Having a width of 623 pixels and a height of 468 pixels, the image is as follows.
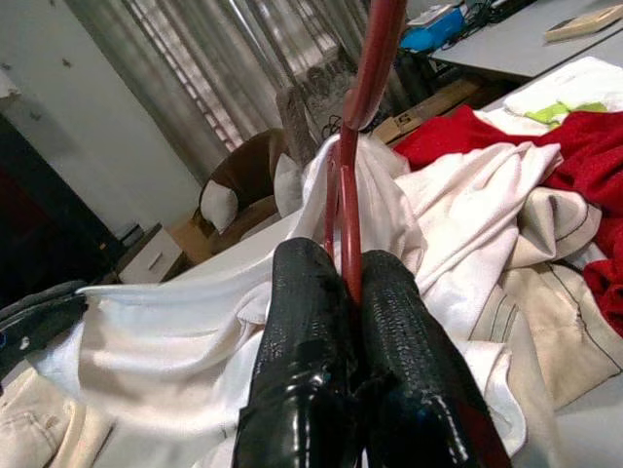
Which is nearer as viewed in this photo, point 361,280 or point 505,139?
point 361,280

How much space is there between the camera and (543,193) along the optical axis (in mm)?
290

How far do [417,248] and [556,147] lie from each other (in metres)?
0.16

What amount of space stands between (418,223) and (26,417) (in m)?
0.56

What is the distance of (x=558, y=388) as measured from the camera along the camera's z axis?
0.22m

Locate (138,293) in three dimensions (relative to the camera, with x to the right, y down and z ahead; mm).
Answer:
(-136, 50, 310)

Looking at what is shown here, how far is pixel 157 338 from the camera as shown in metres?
0.30

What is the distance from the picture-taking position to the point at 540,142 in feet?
1.32

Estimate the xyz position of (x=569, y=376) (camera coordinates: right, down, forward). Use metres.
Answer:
(0.147, 0.083, 0.223)

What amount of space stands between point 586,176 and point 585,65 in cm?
41.7

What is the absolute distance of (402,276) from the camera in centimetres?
8.0

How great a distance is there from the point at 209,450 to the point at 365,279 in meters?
0.32

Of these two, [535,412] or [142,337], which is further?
[142,337]

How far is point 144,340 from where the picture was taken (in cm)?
30.3

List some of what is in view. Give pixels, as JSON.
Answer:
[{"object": "red hanger", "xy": [364, 96]}]

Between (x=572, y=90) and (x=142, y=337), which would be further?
(x=572, y=90)

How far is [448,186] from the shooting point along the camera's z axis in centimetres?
34.5

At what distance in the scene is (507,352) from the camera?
22.4 centimetres
